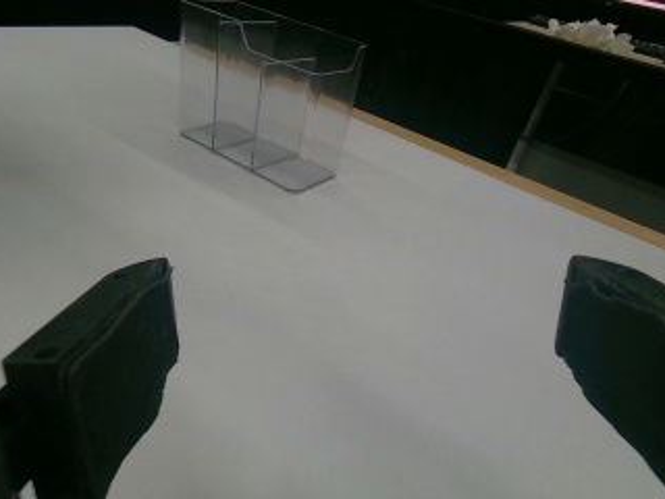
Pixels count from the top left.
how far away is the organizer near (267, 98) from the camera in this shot 30.5 centimeters.
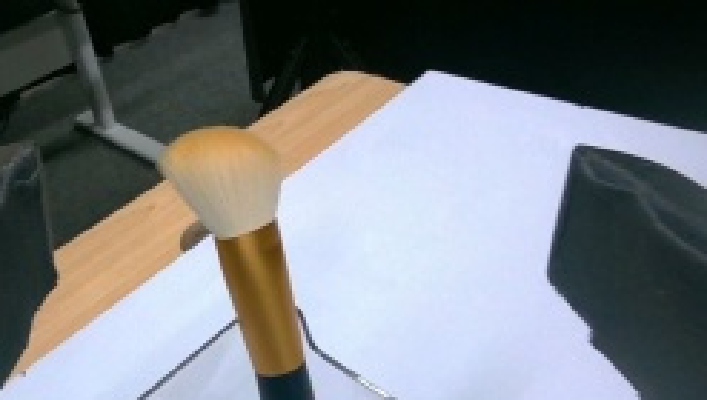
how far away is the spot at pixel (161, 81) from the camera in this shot 209.8 centimeters.
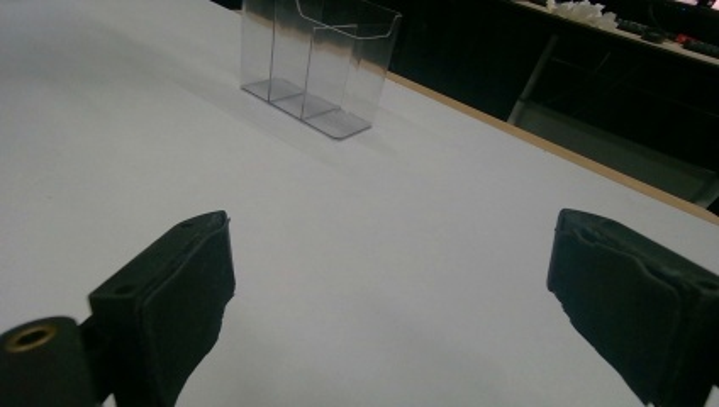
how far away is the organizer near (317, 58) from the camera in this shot 29.2 centimeters.
